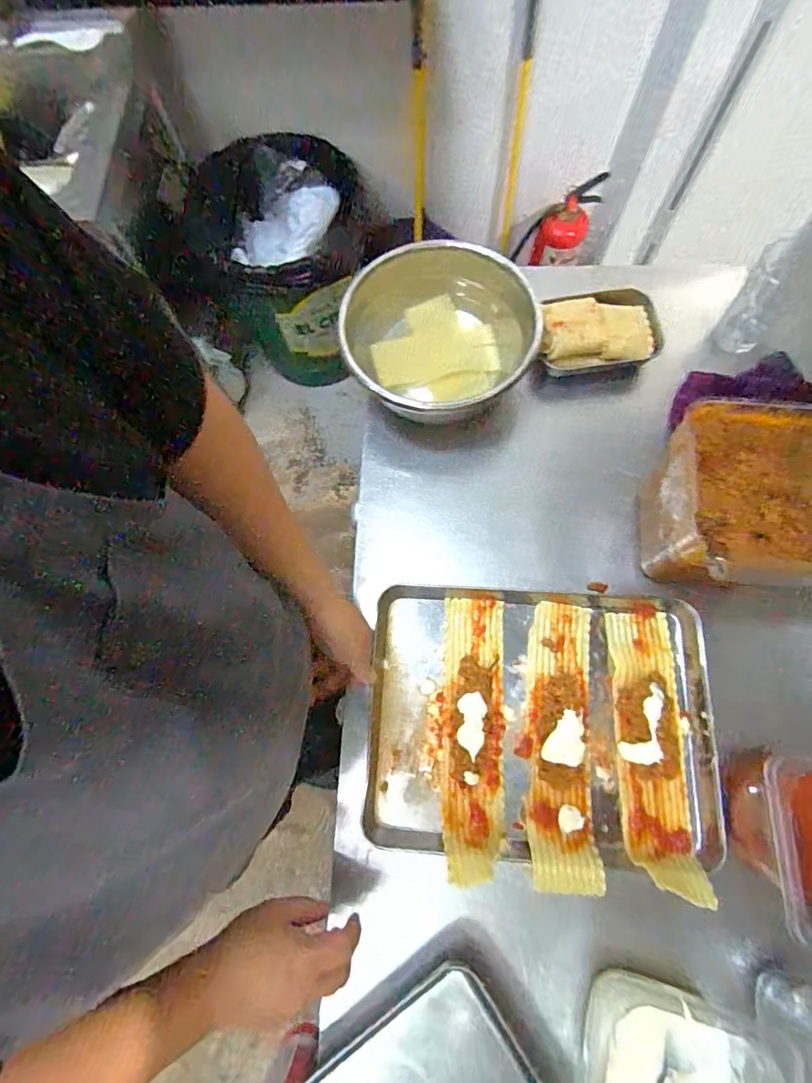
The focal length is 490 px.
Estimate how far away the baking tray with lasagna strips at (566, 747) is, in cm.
58.8
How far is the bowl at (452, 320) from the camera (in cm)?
70.9
